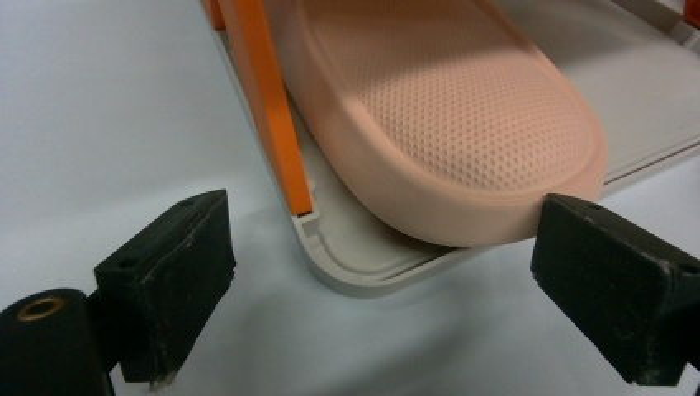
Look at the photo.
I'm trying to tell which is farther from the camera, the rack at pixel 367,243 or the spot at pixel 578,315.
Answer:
rack at pixel 367,243
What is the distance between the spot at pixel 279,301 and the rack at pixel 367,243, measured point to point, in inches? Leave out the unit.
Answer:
1.3
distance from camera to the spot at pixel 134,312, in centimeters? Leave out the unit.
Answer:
6.1
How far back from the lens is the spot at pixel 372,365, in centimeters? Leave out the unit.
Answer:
10.0
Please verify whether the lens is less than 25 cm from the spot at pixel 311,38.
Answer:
Yes.
